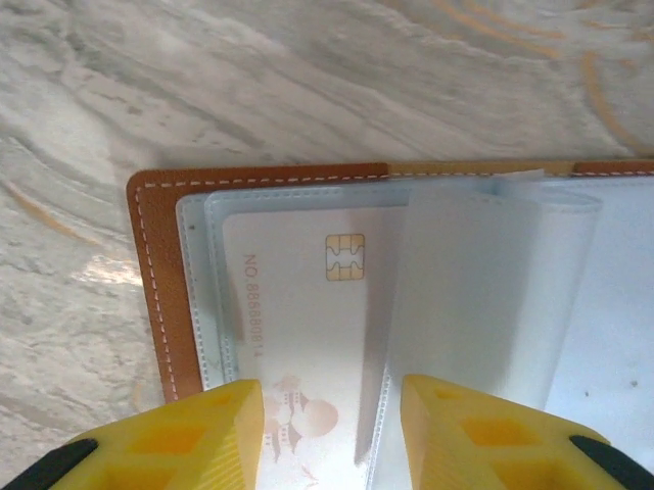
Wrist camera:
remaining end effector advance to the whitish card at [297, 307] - 11 mm
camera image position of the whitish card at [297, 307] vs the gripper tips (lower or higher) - higher
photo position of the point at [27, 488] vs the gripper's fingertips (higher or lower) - lower
